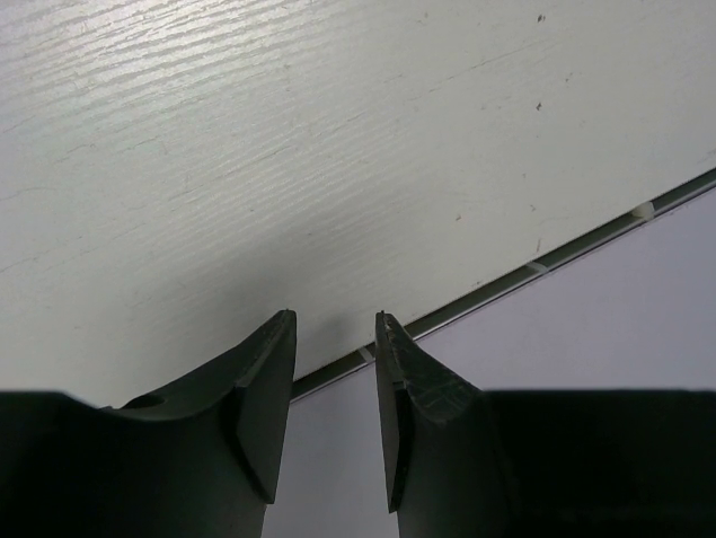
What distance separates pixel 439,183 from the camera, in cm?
about 19.3 centimetres
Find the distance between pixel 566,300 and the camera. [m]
about 0.224 metres
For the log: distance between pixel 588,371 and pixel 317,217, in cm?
about 17.1 centimetres
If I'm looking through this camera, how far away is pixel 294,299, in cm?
about 18.8 centimetres
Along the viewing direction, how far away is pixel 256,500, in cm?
about 10.0 centimetres
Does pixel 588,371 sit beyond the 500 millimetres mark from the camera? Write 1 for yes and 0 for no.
0
